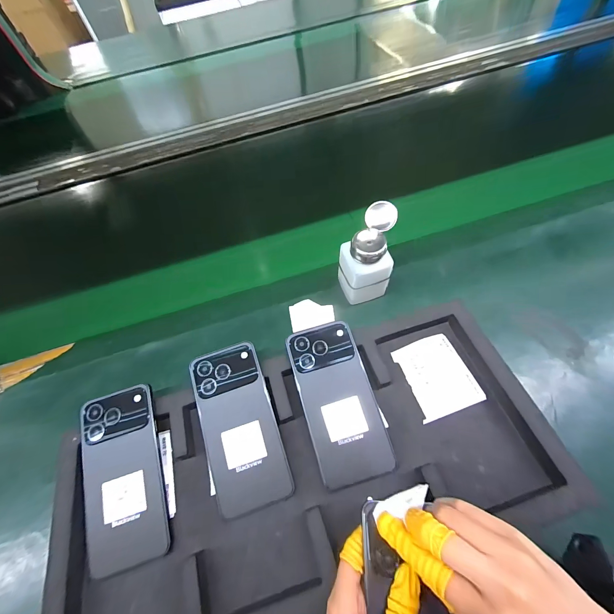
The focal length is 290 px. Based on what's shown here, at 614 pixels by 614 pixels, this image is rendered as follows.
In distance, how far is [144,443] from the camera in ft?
0.97

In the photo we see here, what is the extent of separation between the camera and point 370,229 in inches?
13.13

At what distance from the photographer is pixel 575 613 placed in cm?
16.9

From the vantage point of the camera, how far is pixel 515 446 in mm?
297

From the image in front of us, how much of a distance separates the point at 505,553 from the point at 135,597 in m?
0.30

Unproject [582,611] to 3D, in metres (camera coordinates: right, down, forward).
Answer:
(0.156, 0.173, 0.172)

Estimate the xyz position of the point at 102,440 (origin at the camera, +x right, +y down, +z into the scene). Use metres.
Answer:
(-0.212, 0.138, 0.300)

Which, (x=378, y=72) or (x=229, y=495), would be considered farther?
(x=378, y=72)

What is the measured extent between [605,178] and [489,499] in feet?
1.91

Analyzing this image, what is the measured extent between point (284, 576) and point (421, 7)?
270.4cm

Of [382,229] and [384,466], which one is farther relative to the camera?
[382,229]

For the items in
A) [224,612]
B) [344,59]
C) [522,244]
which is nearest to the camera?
[224,612]

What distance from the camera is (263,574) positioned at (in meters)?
0.26

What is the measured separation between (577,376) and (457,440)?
0.16 m

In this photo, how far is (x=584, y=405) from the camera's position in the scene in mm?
324

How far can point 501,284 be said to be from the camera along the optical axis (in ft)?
1.32

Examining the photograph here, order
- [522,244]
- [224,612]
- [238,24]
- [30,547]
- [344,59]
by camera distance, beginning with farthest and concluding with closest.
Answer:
[238,24]
[344,59]
[522,244]
[30,547]
[224,612]

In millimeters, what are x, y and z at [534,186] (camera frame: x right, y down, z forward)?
(463, -246, 606)

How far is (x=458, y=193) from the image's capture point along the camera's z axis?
692 mm

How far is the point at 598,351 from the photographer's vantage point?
1.151 ft

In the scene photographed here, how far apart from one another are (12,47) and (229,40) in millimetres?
1482

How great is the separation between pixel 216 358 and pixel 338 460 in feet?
0.55
